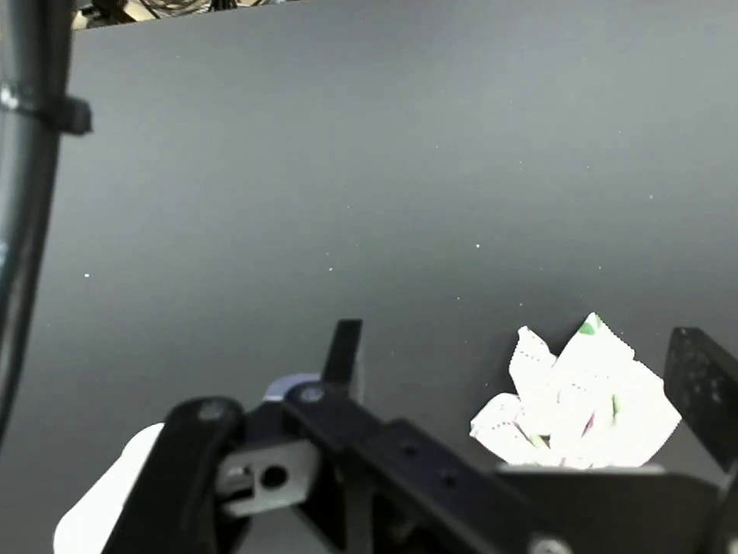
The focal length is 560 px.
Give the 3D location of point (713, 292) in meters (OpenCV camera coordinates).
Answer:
(0.282, 0.012, 0.443)

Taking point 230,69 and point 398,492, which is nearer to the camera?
point 398,492

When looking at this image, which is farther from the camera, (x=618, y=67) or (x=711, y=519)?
(x=618, y=67)

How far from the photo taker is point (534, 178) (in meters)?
0.448

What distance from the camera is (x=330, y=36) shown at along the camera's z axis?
0.453 meters

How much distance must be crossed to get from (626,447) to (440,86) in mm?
318

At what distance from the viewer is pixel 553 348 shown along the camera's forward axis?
45.6 centimetres

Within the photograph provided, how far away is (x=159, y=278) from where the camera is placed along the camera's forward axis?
476 millimetres

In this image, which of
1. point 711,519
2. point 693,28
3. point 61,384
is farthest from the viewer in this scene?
point 61,384

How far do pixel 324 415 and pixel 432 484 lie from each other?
0.033m

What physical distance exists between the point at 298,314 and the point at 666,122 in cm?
33.6

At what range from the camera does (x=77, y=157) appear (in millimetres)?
474

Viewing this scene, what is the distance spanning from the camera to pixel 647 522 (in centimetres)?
8.2

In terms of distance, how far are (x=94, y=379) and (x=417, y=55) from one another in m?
0.374

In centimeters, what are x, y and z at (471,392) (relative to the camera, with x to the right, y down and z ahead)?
(8.6, 9.6, 46.3)

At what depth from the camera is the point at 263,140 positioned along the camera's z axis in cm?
46.2

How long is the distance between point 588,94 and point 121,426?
1.542ft

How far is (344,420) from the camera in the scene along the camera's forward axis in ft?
0.355

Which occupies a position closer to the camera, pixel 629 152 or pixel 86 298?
pixel 629 152

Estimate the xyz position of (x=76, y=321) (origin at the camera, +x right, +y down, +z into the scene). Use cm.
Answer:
(-23.9, 3.7, 48.4)

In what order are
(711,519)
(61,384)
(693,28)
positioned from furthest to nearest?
1. (61,384)
2. (693,28)
3. (711,519)

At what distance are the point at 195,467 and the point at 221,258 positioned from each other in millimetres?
390

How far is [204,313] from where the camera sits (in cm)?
47.6
